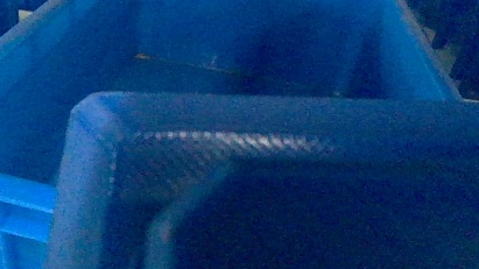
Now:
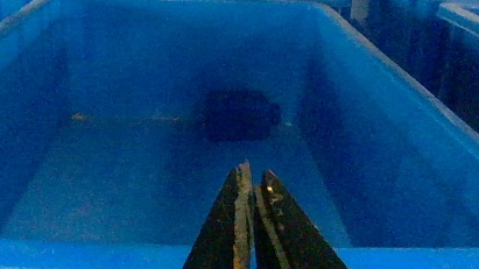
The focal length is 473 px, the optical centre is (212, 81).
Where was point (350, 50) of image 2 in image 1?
[405, 43]
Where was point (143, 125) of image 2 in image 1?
[200, 74]
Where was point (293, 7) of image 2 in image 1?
out of view
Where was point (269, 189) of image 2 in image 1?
on the gripper
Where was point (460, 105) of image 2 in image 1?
out of view
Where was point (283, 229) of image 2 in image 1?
on the gripper
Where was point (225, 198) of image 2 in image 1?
on the gripper
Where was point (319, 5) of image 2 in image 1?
out of view
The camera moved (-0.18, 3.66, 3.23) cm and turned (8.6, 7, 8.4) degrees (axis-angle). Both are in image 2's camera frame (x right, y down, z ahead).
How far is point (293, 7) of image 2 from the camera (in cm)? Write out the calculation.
Same point in image 1: out of view, so can't triangulate
Estimated depth ≈ 54.4 cm
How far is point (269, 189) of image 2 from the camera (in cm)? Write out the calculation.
Same point in image 1: it moves with the camera, so can't triangulate
Estimated depth ≈ 9.4 cm
